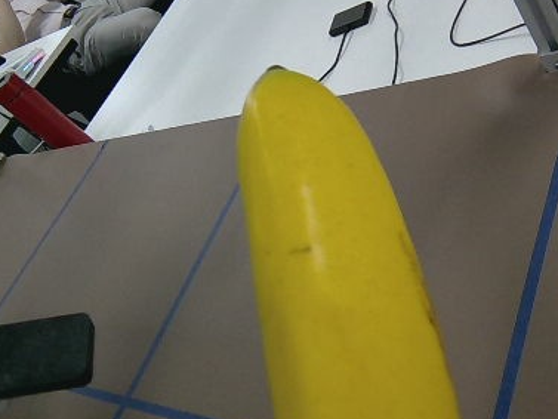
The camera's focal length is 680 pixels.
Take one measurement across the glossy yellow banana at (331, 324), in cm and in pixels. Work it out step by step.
Actual size ≈ 3.8 cm
Endpoints: (263, 334), (432, 311)
Size in the image = √((432 − 263)² + (334 − 311)²) = 171 px
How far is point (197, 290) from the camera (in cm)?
74.3
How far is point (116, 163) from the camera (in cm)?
106.9
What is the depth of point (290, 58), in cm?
118.5
